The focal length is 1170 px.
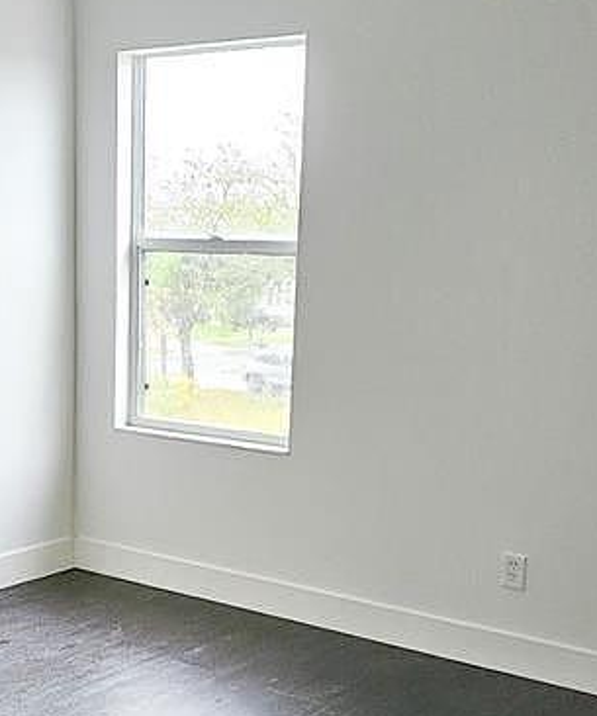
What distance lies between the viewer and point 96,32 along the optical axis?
4.57 metres

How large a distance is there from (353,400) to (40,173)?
1530 millimetres

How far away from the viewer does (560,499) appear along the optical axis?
3621mm

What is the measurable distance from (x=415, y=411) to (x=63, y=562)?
5.72ft

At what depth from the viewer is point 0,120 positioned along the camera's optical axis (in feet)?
14.2

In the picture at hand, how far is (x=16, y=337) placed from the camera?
4.47 metres

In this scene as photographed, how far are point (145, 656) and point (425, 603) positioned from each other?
952mm

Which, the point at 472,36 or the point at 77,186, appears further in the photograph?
the point at 77,186

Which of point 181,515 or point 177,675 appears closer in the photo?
point 177,675

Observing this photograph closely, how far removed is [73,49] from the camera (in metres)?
4.62

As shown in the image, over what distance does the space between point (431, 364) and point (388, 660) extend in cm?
98

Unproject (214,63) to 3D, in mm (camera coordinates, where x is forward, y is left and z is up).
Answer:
(4419, 311, 1070)

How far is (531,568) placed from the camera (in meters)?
3.68

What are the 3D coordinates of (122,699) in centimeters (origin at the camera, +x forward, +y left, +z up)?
(338, 52, -101)

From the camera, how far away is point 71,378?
4750 millimetres

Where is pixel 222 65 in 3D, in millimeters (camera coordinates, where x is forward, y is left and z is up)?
(4403, 281, 1059)

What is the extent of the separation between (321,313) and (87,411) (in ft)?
3.98

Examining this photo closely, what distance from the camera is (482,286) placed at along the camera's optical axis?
3.73 meters

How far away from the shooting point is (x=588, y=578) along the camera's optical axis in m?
3.58

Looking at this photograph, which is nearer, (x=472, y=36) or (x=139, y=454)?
(x=472, y=36)

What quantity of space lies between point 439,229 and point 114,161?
1.42 meters
